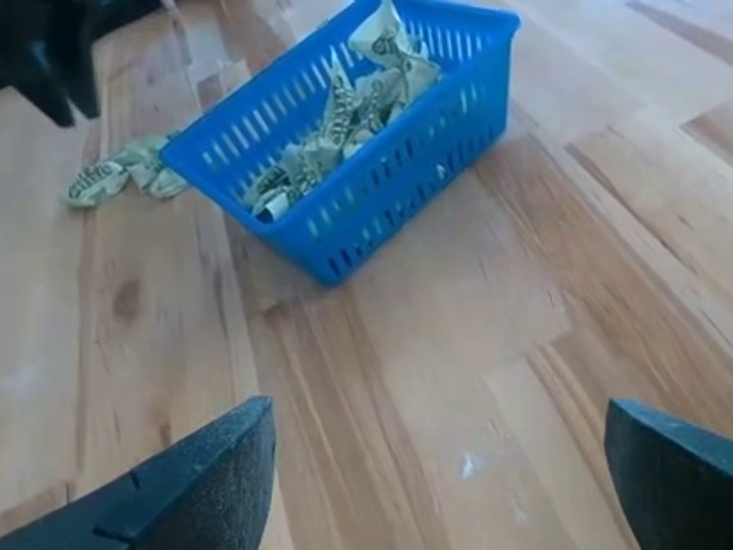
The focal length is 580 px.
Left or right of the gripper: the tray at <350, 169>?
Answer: left
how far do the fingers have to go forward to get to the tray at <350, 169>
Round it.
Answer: 6 in
